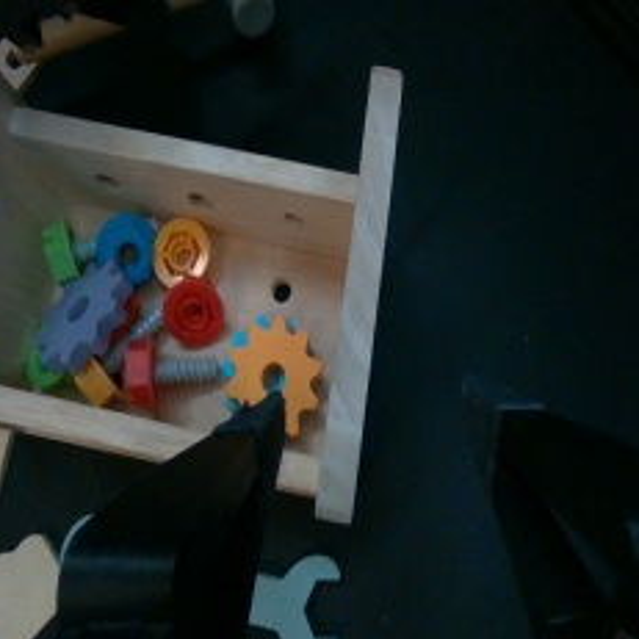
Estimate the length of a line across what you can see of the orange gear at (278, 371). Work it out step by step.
True size ~ 4.9 cm
Opposite edges: (238, 346), (313, 392)
Size in pixels = sqrt((313 - 238)**2 + (392 - 346)**2) = 88 px
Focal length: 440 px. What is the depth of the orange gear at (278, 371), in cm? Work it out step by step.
Depth = focal length * true size / size in pixels = 440 * 4.9 / 88 = 24.5 cm
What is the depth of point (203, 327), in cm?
25.5
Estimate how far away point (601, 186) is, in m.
0.293
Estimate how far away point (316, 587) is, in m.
0.254
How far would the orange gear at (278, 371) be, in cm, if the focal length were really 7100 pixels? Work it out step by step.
Depth = focal length * true size / size in pixels = 7100 * 4.9 / 88 = 395.3 cm
